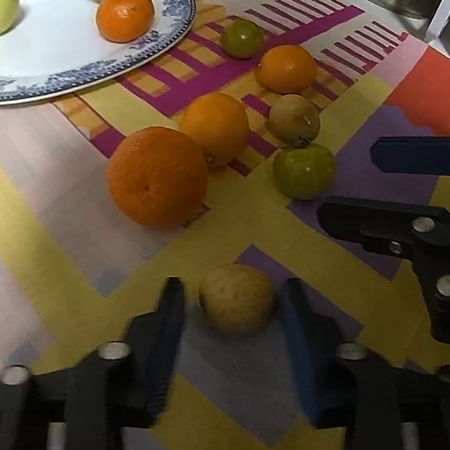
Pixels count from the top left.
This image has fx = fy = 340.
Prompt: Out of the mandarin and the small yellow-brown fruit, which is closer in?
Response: small yellow-brown fruit

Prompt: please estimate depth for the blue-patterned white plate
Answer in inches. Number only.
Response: 7.6

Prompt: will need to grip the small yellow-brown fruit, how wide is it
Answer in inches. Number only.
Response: 1.0

